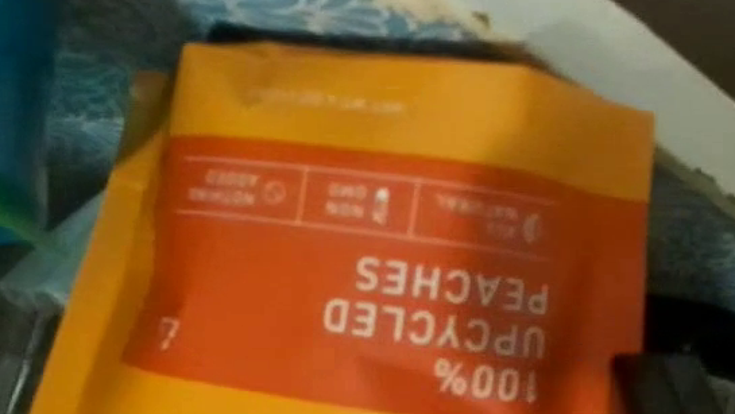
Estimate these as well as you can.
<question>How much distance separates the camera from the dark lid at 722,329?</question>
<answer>~0.276 meters</answer>
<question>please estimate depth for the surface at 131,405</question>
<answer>~0.176 meters</answer>
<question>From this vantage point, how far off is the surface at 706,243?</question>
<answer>~0.235 meters</answer>
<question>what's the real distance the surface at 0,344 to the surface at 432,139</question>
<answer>~0.184 meters</answer>
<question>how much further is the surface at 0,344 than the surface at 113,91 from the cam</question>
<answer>~0.058 meters</answer>
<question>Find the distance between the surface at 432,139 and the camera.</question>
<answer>~0.171 meters</answer>
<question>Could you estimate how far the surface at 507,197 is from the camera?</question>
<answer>~0.169 meters</answer>
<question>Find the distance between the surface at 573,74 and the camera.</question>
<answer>~0.184 meters</answer>
